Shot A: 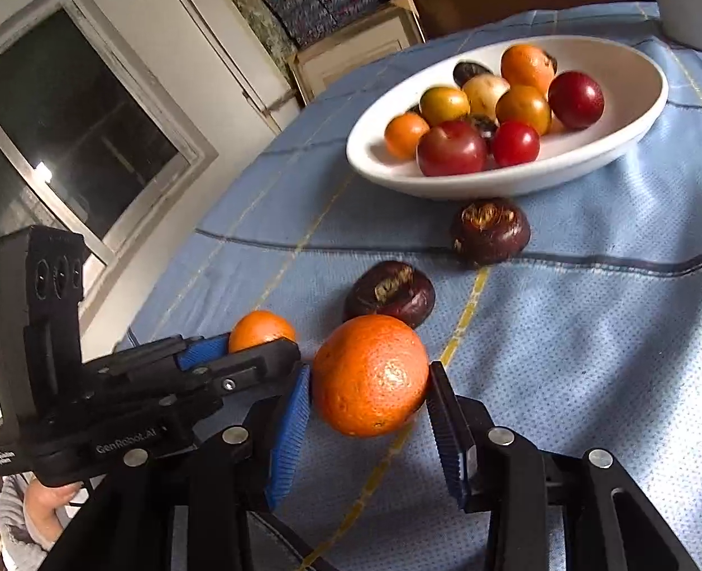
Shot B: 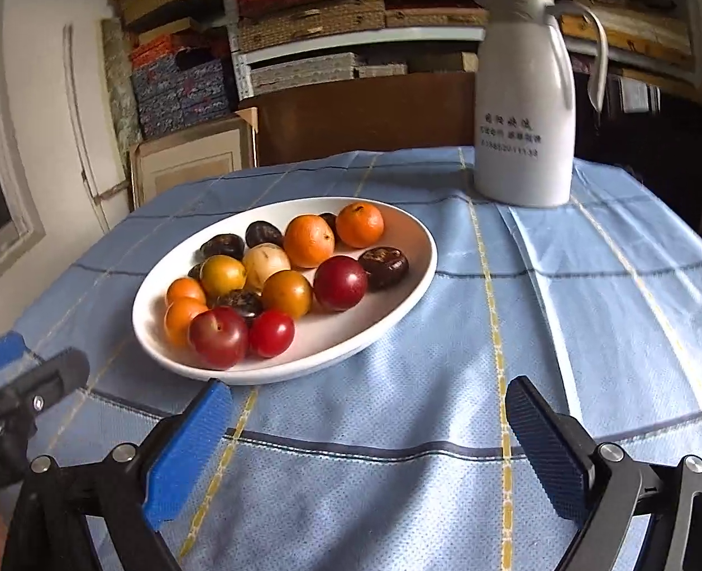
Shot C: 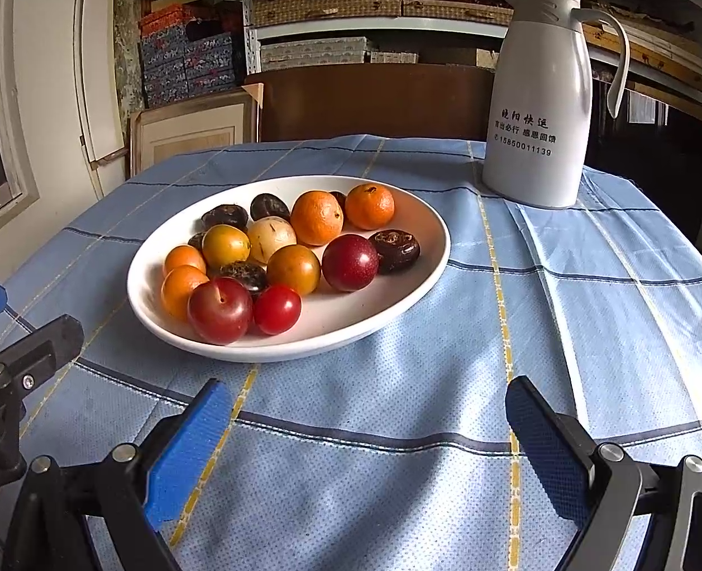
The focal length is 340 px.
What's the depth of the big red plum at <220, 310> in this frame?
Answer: approximately 0.184m
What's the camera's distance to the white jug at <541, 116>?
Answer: approximately 0.316m
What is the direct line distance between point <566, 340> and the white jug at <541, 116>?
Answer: approximately 0.269m
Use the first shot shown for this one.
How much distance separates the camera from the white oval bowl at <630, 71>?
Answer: approximately 0.156m
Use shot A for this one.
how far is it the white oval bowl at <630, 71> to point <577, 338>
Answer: approximately 0.225m
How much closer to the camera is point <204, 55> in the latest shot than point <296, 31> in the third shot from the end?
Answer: 0.181m
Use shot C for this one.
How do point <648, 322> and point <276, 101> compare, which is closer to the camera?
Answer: point <648, 322>
